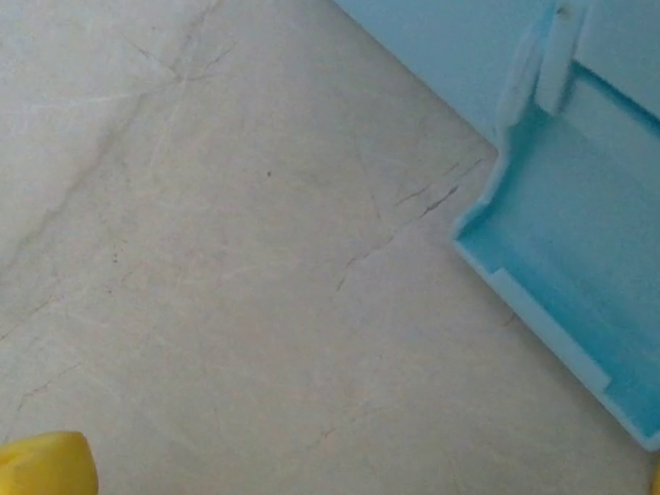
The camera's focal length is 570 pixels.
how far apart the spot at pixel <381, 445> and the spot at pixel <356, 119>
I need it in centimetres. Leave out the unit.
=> 6.8
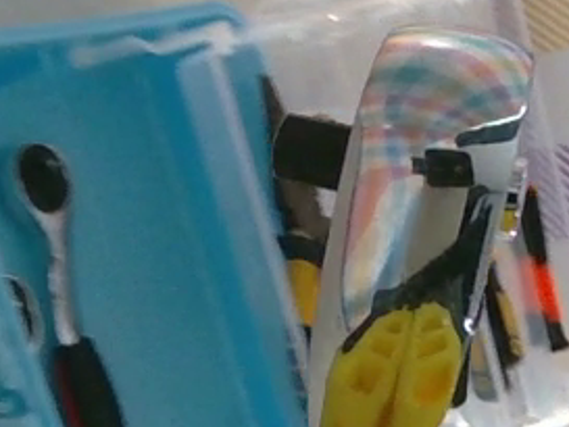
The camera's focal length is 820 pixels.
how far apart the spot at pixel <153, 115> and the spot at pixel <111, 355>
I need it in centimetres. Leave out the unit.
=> 11.5
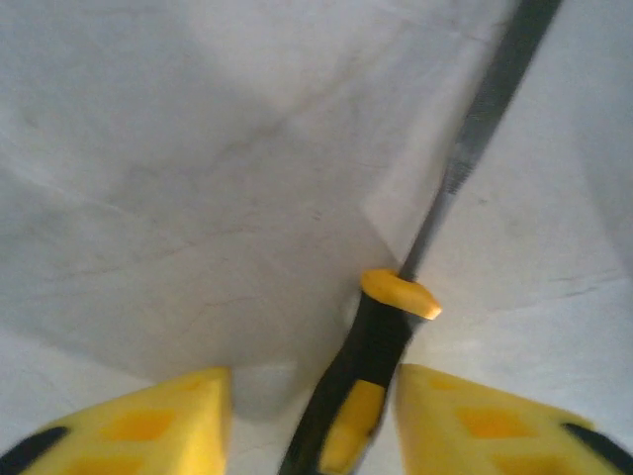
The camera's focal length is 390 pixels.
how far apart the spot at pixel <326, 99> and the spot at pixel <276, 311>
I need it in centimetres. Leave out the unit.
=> 4.7
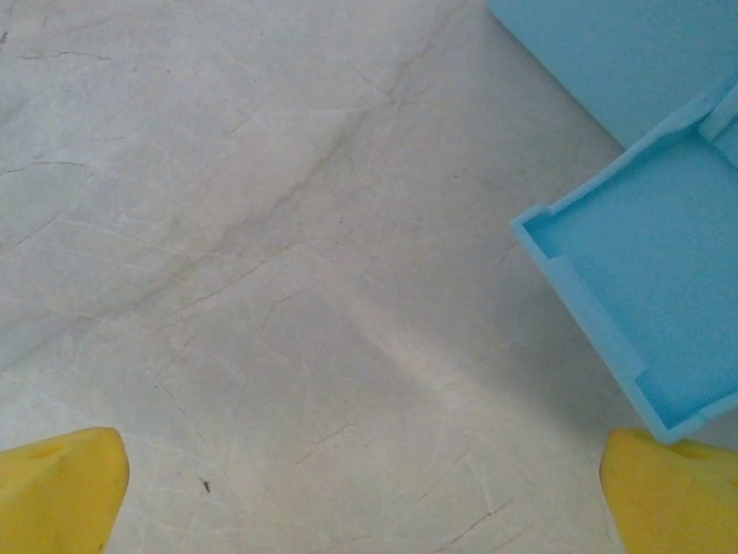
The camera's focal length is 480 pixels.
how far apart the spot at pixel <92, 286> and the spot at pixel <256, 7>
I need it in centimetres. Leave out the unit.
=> 12.8
